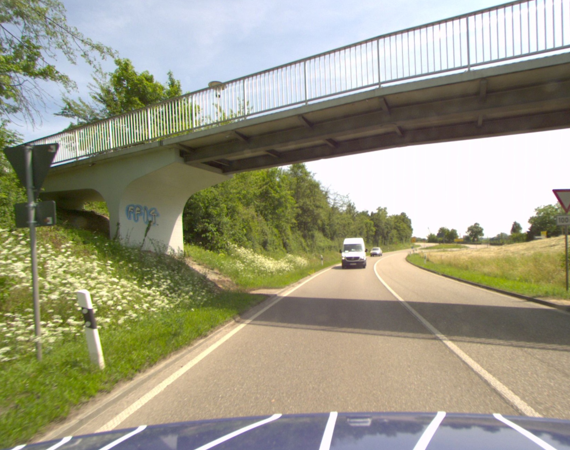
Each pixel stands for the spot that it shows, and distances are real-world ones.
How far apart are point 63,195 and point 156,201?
4410mm

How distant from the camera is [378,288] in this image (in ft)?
42.8

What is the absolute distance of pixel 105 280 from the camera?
302 inches

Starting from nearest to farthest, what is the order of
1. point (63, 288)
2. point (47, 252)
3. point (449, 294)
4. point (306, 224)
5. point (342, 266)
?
point (63, 288)
point (47, 252)
point (449, 294)
point (342, 266)
point (306, 224)

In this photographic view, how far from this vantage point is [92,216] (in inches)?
695

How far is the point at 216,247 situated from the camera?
18223mm

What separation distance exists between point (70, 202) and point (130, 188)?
25.6 feet

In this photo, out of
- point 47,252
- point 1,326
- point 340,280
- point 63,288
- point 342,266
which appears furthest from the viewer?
point 342,266

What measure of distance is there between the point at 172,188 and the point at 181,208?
1.70 meters

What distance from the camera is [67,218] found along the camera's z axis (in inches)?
623

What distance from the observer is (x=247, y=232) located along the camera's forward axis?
2170 centimetres

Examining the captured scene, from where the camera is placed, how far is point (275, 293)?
39.6ft

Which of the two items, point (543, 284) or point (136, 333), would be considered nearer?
point (136, 333)

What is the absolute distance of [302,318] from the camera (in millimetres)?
7670

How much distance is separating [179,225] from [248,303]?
752cm

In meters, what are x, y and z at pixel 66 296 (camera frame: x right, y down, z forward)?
(-4.10, 1.41, 6.76)

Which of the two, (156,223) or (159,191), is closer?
(159,191)

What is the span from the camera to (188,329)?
20.2 feet

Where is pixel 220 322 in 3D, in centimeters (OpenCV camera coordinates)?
(-130, 207, 685)

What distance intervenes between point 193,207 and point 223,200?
1662 mm

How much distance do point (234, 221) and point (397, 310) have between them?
14.5m

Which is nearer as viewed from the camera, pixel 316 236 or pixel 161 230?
pixel 161 230

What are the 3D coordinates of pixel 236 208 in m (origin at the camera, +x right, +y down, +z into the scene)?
(-2.88, -0.97, 21.17)
